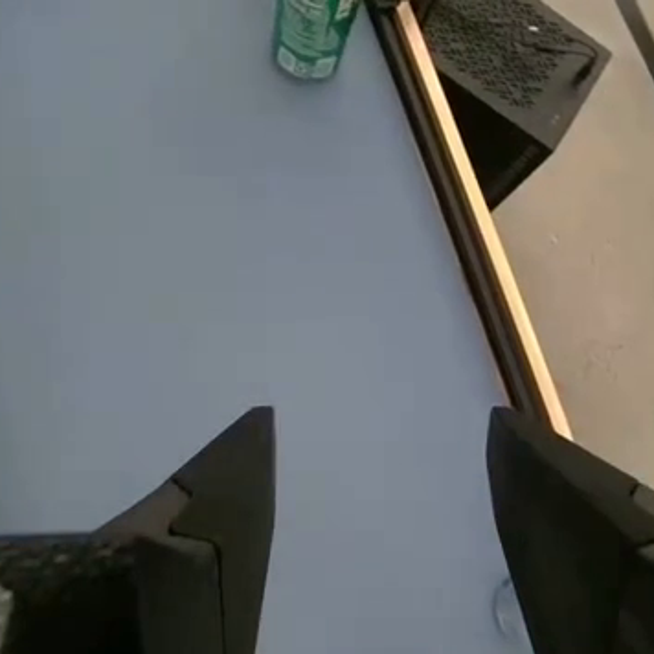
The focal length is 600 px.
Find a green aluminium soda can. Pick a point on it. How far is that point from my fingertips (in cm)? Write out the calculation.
Where the fingertips would meet: pixel (393, 436), depth ≈ 10.9 cm
Green aluminium soda can: pixel (302, 46), depth ≈ 49.0 cm
Ahead = object depth - fingertip depth = 49.0 - 10.9 = 38.1 cm
Right of the fingertips ≈ -3.8 cm
Down from the fingertips ≈ -25.6 cm
Total distance = √(ahead² + right² + down²) = √(38.1² + (-3.8)² + (-25.6)²) = 46.1 cm
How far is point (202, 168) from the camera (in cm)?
49.7
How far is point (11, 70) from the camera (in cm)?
48.1
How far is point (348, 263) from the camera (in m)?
0.507
